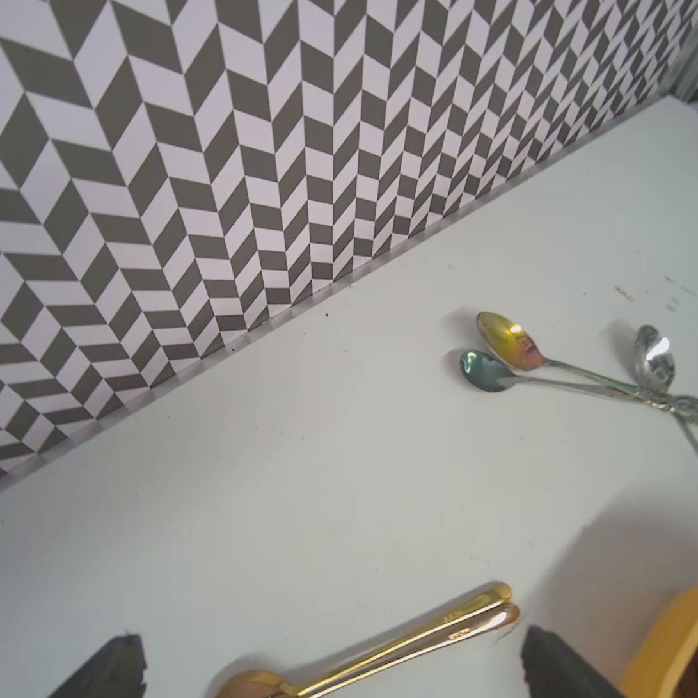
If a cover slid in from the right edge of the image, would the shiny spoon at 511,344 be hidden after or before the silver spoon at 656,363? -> After.
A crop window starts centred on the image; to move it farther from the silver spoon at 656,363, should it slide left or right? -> Left.
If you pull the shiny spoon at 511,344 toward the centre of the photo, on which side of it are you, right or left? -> Left.
